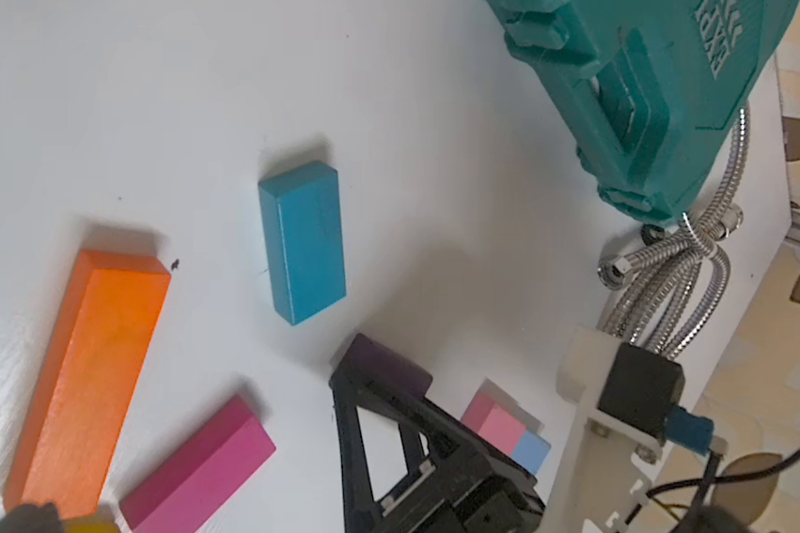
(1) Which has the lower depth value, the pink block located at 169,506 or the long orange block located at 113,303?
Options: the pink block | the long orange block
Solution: the long orange block
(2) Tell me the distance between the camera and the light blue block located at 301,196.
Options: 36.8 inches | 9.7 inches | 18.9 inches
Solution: 9.7 inches
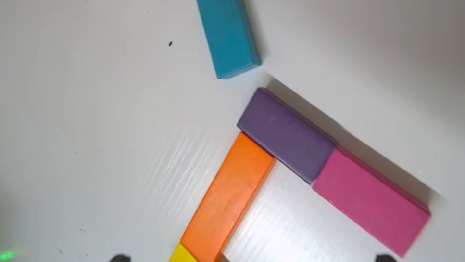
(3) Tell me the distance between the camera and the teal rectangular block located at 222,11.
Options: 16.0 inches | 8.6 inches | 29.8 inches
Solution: 8.6 inches
